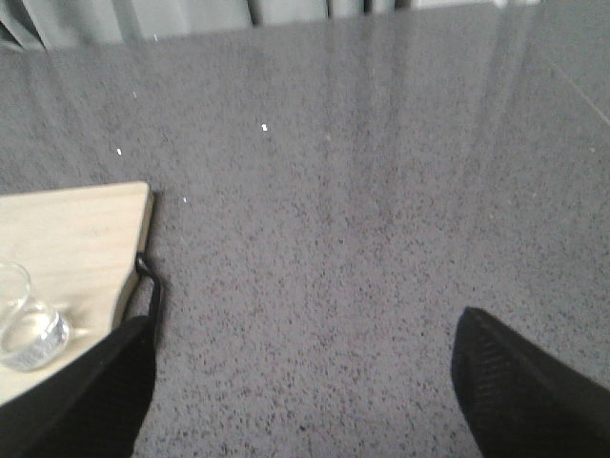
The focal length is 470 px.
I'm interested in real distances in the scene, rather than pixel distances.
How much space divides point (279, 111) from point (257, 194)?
133 millimetres

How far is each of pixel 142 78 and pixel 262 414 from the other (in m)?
0.457

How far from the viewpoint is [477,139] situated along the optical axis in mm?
472

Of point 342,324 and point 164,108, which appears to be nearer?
point 342,324

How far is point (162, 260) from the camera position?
38.8 centimetres

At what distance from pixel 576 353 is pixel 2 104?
645mm

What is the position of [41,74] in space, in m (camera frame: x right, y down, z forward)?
(-0.347, -0.187, 0.612)

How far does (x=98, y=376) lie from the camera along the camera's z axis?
8.6cm

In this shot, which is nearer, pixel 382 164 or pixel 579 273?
pixel 579 273

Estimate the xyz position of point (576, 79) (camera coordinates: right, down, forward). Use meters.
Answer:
(0.304, -0.158, 0.535)

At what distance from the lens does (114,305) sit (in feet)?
1.119

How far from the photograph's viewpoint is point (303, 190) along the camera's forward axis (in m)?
0.437

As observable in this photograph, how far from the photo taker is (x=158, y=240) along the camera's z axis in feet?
1.324

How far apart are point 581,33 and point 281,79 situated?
1.288 feet

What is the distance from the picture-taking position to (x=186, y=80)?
1.914 ft

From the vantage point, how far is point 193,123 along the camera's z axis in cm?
51.9

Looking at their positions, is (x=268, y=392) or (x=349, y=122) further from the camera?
(x=349, y=122)
